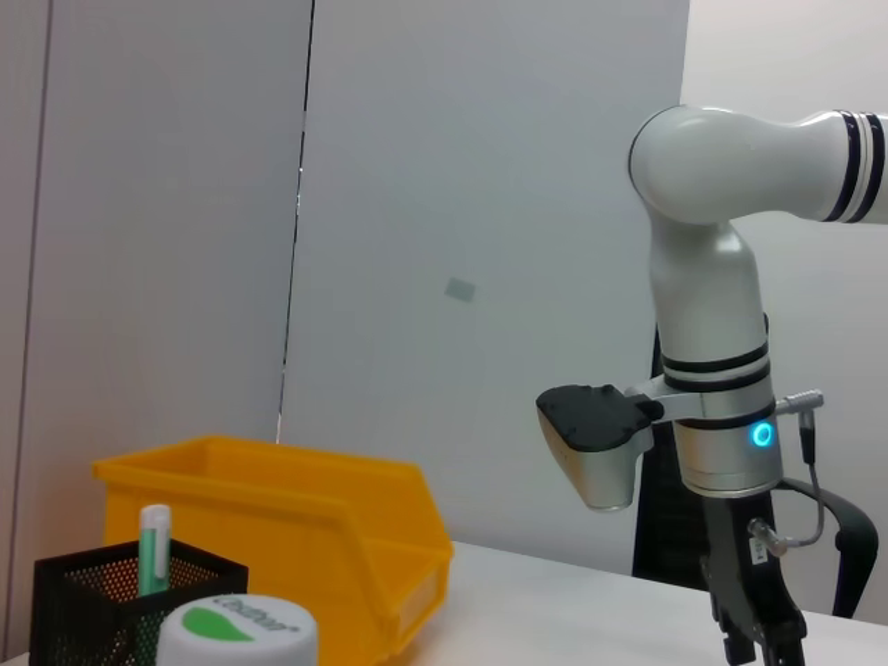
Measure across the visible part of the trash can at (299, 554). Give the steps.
Physical span ≈ 23.9 cm
Edge pixels: (105, 527), (449, 576)
Apparent span = √((449 - 105)² + (576 - 527)²) = 347 px
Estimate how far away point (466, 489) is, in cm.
89.8
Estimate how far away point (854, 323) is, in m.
2.450
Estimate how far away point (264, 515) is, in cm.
52.7
